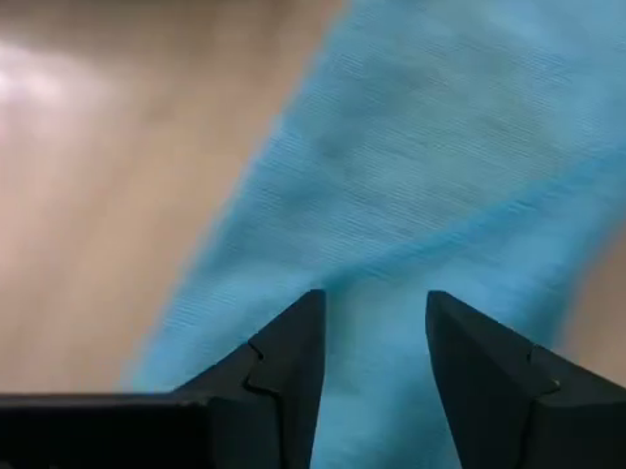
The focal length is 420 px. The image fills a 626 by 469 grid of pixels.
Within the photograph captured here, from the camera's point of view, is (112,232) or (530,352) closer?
(530,352)

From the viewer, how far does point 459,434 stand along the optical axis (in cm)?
8.1

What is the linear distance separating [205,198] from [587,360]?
0.483 feet

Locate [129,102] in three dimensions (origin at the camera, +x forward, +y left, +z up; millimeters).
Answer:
(179, 75, 54)

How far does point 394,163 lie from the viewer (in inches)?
6.22

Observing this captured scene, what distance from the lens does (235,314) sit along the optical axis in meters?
0.146

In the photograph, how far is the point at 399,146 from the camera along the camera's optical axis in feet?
0.524

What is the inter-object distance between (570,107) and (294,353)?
6.10 inches

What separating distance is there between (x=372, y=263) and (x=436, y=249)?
2.4 cm

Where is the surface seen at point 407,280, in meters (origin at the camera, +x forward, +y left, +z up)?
(0.147, -0.033, -0.016)

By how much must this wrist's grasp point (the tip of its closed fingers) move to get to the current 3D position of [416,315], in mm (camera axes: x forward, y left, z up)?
(34, -17, -8)

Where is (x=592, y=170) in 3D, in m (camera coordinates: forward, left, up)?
(0.151, -0.106, 0.024)

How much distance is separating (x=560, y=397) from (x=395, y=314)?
0.294 feet

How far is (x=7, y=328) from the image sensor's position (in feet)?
0.512

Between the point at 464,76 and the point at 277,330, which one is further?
the point at 464,76

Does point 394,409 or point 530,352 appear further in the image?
point 394,409

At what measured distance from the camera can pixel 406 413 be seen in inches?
5.18

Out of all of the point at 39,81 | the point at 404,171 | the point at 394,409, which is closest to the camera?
the point at 394,409

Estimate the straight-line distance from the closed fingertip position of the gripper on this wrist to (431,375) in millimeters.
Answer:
42

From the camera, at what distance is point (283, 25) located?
18.4 centimetres

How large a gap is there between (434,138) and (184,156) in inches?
3.85

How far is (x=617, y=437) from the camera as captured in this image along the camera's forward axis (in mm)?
41

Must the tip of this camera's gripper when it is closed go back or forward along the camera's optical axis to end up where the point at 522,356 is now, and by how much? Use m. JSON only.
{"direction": "back", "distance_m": 0.041}

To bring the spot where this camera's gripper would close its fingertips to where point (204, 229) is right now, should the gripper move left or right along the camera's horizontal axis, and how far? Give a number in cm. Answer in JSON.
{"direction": "left", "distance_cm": 5.8}

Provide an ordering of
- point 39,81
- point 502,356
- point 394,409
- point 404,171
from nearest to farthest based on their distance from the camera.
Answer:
point 502,356, point 394,409, point 404,171, point 39,81

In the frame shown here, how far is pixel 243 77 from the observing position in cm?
17.8

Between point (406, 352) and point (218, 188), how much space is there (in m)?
0.092
